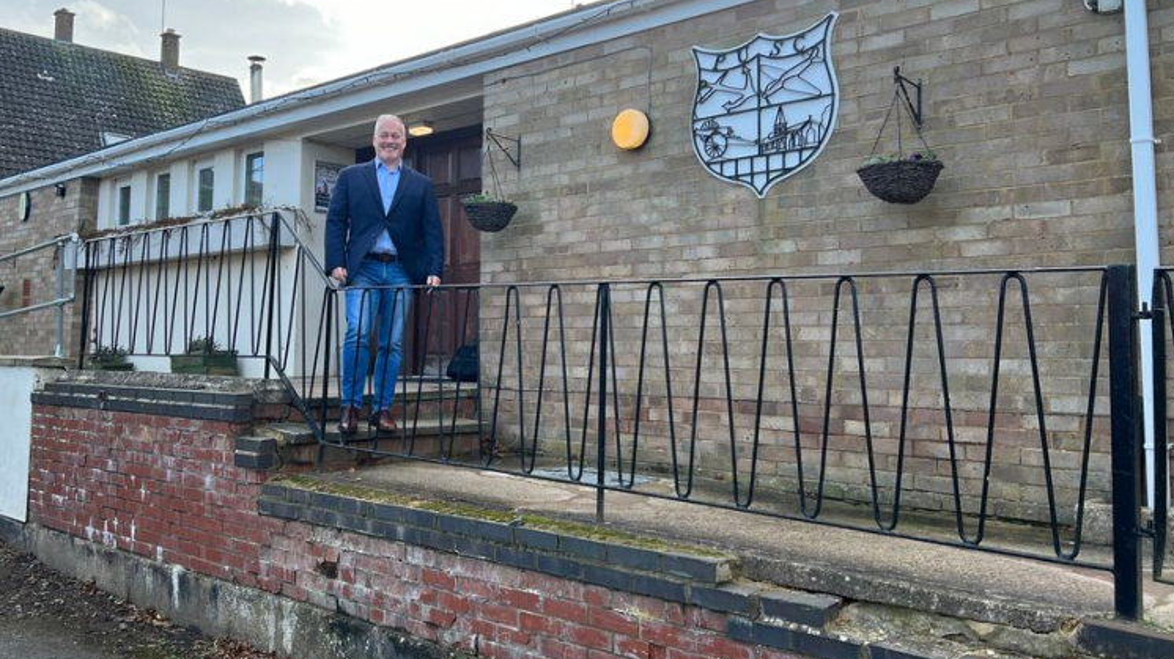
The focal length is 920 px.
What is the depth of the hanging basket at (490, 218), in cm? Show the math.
Endpoints: (463, 210), (517, 210)
Physical size: about 38.1 cm
Apparent size = 517 - 463 = 54 px
Depth = focal length * physical size / apparent size = 920 * 38.1 / 54 = 649.1 cm
